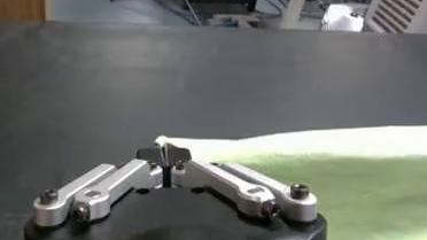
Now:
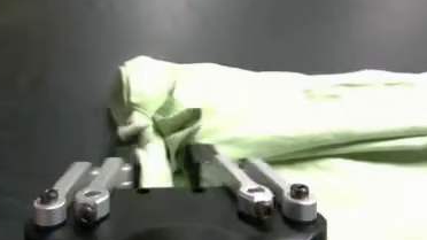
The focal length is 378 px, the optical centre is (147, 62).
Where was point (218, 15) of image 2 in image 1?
[212, 98]
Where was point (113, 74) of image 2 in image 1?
hidden
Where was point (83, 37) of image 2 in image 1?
[105, 131]
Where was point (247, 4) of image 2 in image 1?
[234, 82]
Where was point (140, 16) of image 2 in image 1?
[148, 104]
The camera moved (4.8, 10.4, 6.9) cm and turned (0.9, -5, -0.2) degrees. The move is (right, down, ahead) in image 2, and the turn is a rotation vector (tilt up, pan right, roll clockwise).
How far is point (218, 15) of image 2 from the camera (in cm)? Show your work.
Same point in image 1: (212, 98)
Lens distortion: small
Corrected for the turn = (212, 98) rotated by (-0.9, 5, 0.2) degrees = (247, 105)
Parallax in y = 105 - 15 = 90 px
Pixels from centre = 105 - 62 = 43 px
Depth = (focal length * move down - pixels from centre * move ahead) / parallax = (378 * 10.4 - 43 * 6.9) / 90 = (3931.2 - 296.7) / 90 = 3634.5 / 90 = 40.4 cm
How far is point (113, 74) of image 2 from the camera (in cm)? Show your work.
Same point in image 1: hidden, so can't triangulate
Depth by eye ≈ 29.8 cm
